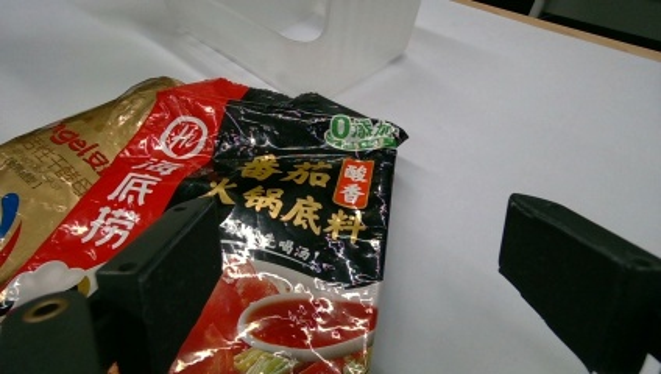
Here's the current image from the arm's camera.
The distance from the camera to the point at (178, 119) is 0.19 metres.
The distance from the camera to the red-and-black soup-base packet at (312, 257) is 0.14 metres.
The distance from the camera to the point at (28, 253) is 0.15 metres.
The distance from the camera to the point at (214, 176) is 0.16 metres.
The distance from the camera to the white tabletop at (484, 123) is 0.25 metres.
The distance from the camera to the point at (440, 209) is 0.20 metres.
